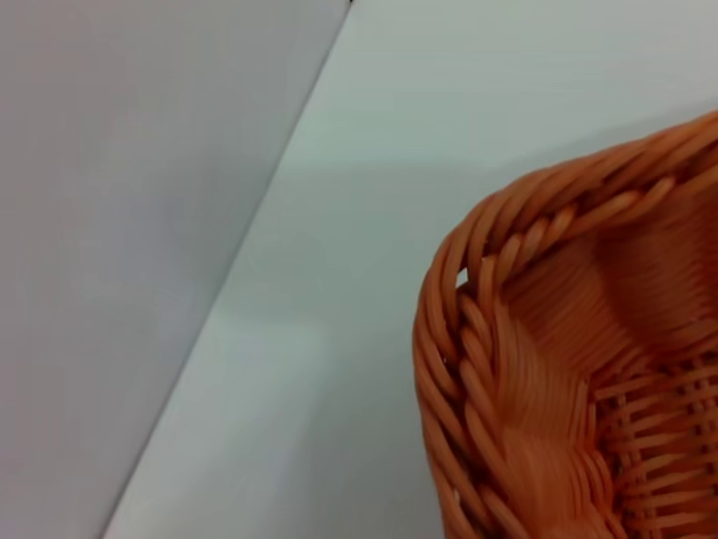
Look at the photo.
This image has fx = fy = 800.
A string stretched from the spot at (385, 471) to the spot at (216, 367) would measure 3in.
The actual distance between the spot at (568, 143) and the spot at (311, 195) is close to 4in.
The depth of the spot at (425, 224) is 11in.
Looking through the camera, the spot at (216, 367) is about 12in away.
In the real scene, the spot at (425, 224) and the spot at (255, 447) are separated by 4in, point to point.
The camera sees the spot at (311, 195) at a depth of 12in.
